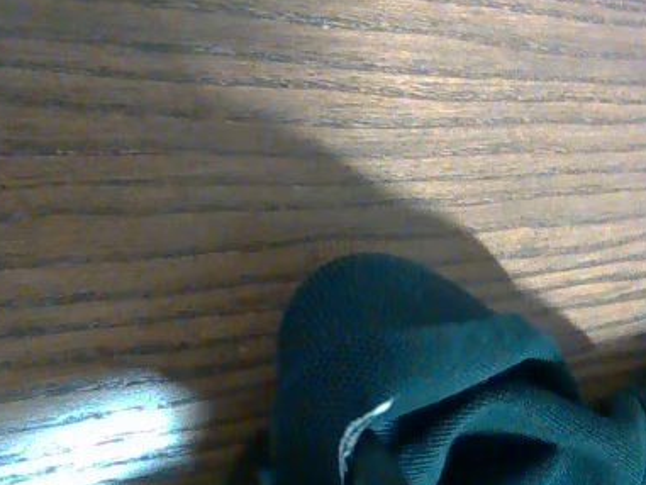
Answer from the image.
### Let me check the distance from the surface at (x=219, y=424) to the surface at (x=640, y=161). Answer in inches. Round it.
5

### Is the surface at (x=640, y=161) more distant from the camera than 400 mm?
No

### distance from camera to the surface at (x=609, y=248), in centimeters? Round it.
16

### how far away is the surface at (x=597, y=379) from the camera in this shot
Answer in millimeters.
172

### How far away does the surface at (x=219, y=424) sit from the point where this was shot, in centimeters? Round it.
11

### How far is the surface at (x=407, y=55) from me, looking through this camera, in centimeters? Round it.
12

